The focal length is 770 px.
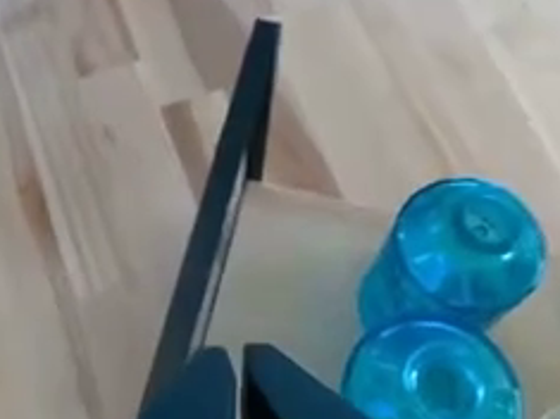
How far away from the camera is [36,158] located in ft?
1.590

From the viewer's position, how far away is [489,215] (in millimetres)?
330

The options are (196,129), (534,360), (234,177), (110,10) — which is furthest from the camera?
(110,10)

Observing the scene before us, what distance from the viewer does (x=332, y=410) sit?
8.3 cm

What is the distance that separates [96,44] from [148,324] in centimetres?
20.7

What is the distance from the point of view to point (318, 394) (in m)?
0.088

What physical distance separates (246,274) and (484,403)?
0.151 m

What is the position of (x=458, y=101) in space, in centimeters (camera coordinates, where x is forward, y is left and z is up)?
(53.2, -11.3, 7.0)

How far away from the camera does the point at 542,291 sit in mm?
427

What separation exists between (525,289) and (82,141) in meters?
0.287

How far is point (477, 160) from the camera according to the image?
513 mm

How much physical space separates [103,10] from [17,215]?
16.7 centimetres

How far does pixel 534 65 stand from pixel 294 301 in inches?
10.01

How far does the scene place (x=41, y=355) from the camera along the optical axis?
1.407 feet

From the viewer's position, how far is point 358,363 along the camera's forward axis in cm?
31.7

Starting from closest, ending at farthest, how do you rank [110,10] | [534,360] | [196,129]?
[534,360]
[196,129]
[110,10]

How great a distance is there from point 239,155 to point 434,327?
4.21 inches

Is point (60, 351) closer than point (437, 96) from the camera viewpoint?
Yes

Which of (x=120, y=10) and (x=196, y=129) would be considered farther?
(x=120, y=10)

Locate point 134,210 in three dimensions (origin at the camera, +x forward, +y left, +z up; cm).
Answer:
(47.5, 9.1, -0.1)

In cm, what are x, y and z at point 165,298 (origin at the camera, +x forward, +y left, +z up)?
(45.2, 6.8, -5.3)

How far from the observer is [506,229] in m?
0.329

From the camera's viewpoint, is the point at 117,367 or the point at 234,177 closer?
the point at 234,177
